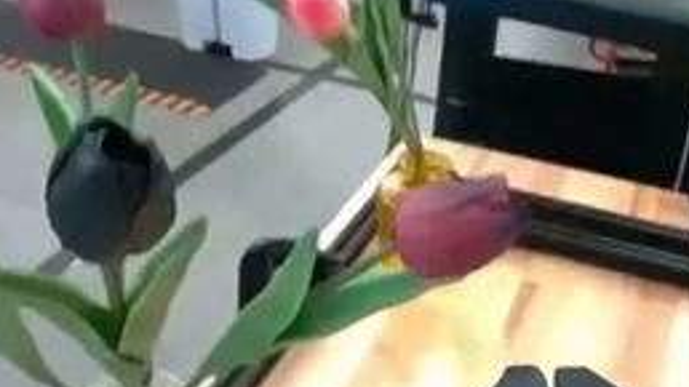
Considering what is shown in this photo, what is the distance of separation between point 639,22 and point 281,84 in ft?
7.791

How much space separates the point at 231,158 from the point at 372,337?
7.043 feet

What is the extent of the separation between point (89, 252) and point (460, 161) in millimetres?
693

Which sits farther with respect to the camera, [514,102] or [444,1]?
[514,102]

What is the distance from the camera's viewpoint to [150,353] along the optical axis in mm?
320

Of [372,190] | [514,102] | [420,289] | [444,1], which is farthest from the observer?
[514,102]

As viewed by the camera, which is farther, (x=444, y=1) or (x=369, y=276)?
(x=444, y=1)

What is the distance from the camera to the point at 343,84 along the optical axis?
130.95 inches

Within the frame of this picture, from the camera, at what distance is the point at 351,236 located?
29.72 inches

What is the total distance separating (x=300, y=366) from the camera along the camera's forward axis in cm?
62.5

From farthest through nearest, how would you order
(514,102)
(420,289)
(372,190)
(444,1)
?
(514,102) → (444,1) → (372,190) → (420,289)

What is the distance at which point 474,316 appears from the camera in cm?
68.1

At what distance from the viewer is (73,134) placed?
0.228 meters

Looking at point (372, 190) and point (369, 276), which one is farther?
point (372, 190)

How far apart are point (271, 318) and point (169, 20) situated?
3642 mm

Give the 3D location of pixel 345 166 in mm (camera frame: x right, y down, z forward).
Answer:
(12, -81, 2763)

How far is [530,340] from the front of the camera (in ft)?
2.160

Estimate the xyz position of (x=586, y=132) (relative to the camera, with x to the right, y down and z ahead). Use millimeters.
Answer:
(428, -109, 1500)

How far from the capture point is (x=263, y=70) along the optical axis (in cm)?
341.1

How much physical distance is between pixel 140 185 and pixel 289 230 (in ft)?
7.181

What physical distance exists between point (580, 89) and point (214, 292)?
1059mm

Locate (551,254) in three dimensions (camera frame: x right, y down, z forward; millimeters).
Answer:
(188, 56, 765)

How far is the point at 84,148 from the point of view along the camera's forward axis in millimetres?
227
